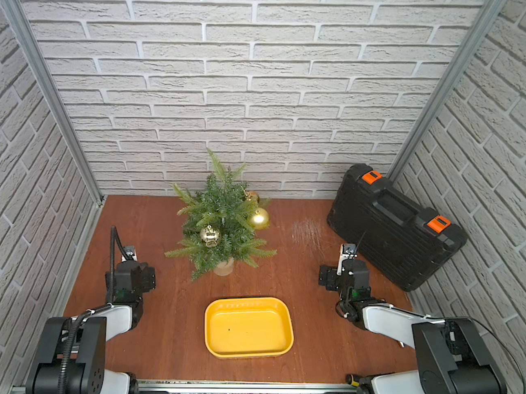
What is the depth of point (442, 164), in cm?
91.9
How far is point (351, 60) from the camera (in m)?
0.854
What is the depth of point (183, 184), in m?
1.214
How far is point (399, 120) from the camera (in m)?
1.008
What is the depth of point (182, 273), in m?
1.014
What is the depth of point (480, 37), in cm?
77.4
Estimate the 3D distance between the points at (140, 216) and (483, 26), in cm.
117.2
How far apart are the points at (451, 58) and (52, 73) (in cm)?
115.7
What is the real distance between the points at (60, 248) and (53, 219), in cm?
11.0
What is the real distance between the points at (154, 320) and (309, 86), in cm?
86.6
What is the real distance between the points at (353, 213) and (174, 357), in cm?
69.5
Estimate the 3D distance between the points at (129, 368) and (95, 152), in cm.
75.5
